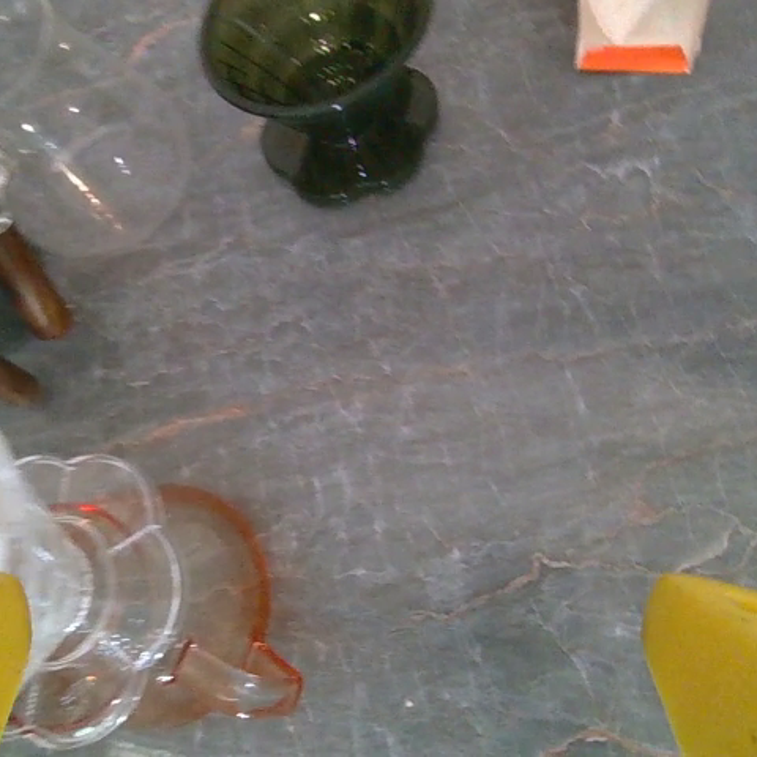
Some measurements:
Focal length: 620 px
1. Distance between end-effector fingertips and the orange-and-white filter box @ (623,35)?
32.8 centimeters.
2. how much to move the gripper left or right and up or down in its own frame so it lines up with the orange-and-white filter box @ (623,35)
14.4 centimeters right and 9.1 centimeters up.
